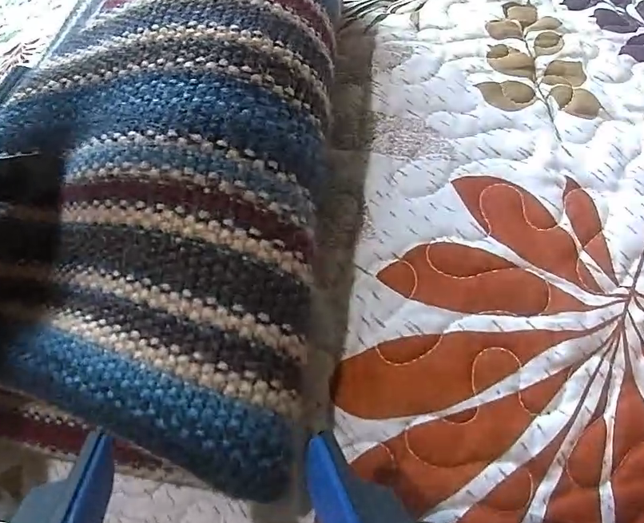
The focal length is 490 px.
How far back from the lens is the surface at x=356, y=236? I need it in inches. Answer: 7.6
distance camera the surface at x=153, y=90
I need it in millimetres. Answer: 165
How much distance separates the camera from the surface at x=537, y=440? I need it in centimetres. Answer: 14.2
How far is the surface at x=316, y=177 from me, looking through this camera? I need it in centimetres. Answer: 18.0
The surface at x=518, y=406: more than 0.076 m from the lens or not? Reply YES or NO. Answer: YES.
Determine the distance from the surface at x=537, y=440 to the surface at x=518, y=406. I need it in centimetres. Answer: 1.3
